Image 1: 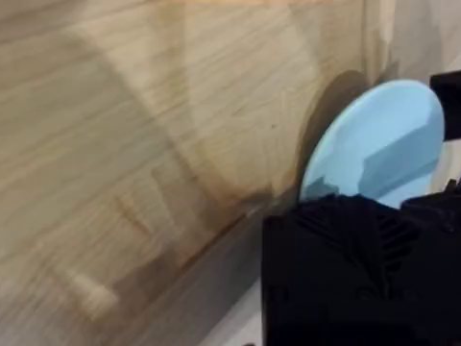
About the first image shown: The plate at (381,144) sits 20.0 centimeters from the camera.
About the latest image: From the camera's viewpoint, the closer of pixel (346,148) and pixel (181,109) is pixel (181,109).
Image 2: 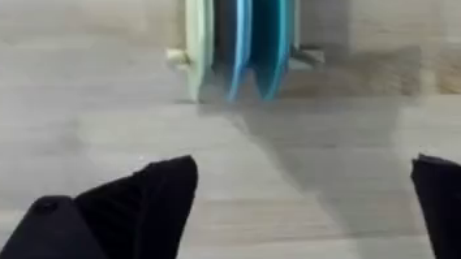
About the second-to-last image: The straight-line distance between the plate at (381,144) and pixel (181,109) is 13.3 centimeters.
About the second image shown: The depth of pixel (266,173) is 42.4 centimeters.
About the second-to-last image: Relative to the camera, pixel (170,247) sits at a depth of 12.8 centimeters.
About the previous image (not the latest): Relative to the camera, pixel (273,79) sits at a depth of 15.1 centimeters.
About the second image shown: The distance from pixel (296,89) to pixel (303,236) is 13.9 centimeters.
